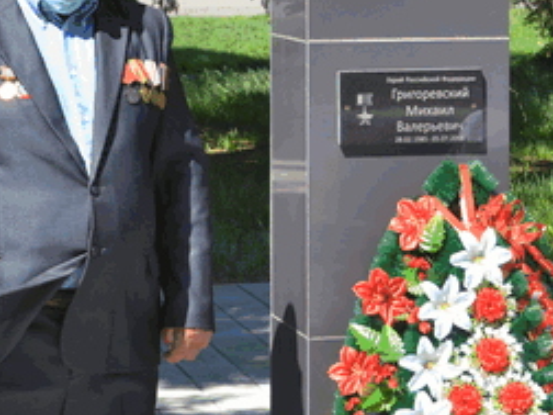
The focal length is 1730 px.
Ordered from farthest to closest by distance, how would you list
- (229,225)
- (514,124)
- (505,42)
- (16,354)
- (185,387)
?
(514,124), (229,225), (185,387), (505,42), (16,354)

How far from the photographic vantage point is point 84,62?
13.8ft

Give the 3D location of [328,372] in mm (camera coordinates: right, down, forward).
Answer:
(141, 446, 4752)

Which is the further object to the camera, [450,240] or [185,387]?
[185,387]

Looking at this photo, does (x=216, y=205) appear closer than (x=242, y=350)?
No

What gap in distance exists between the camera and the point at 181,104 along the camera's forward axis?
4.37m

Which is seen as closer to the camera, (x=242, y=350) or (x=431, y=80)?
(x=431, y=80)

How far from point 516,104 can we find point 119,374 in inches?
530

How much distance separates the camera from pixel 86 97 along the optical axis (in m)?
4.19

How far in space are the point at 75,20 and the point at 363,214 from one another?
105 centimetres

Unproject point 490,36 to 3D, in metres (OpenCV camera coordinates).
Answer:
(0.60, -0.48, 4.85)

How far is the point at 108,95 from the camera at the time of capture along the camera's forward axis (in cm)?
416

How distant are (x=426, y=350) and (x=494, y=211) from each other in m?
0.42

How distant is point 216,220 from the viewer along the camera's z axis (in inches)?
485

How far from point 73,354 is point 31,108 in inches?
22.8

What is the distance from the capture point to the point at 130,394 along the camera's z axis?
4.25m

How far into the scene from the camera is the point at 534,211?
11980 mm

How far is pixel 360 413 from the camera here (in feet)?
15.2

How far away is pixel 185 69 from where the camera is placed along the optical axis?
24599mm

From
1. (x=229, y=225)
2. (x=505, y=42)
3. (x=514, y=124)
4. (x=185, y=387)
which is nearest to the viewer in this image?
(x=505, y=42)

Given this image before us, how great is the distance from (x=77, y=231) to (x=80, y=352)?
29 centimetres

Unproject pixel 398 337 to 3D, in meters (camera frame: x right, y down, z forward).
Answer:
(0.32, 0.34, 4.62)

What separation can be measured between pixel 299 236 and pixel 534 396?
2.65 feet
